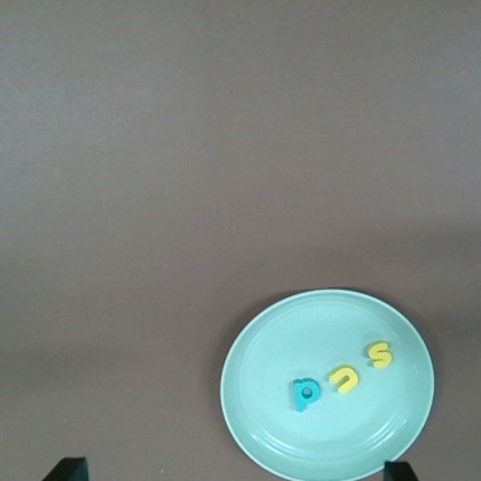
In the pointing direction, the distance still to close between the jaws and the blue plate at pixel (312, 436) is 12.7in.
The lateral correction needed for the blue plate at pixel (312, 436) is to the right.
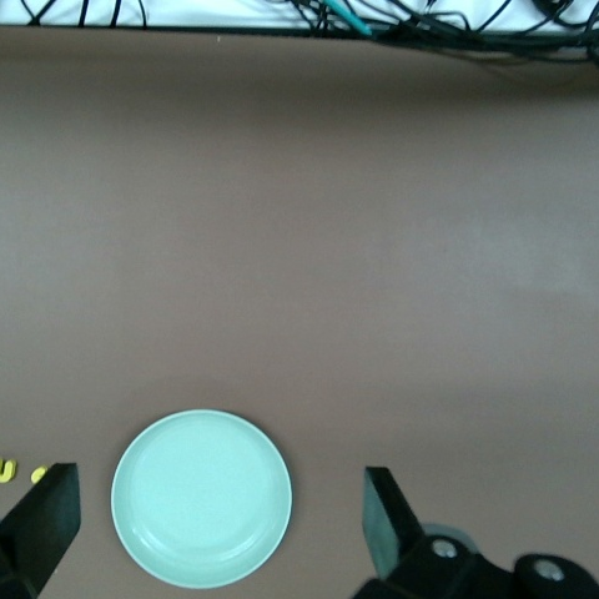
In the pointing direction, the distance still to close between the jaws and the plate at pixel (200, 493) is 14.3in.
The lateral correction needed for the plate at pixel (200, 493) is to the left.
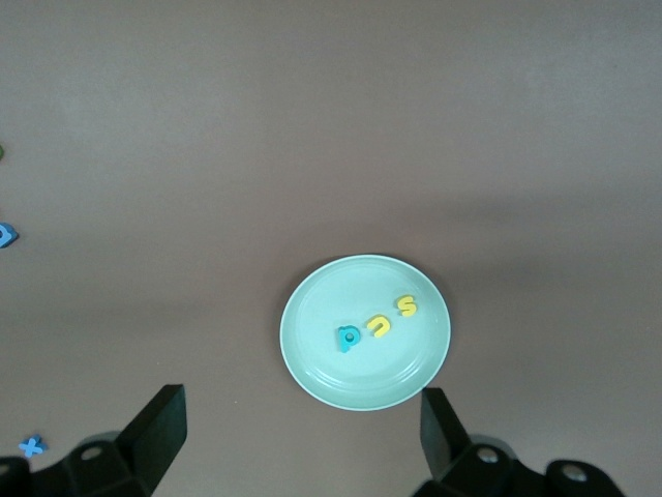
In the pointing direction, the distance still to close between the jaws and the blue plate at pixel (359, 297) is 12.1in.
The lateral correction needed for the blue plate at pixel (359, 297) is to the right.
